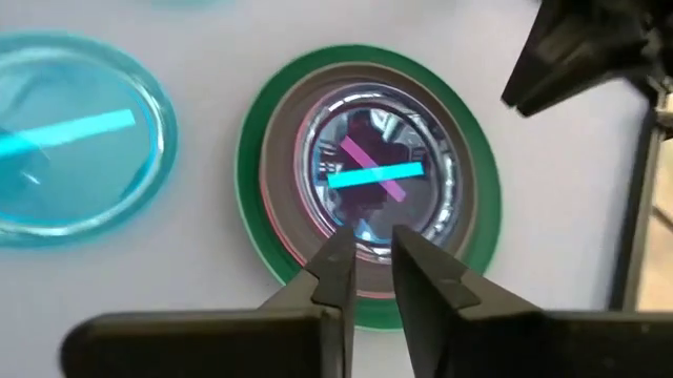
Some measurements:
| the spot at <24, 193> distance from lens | 9 in |
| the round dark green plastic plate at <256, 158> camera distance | 11 in |
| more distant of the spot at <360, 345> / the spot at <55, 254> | the spot at <360, 345> |
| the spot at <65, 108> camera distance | 10 in |
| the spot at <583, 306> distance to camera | 15 in |
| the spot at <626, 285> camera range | 16 in |
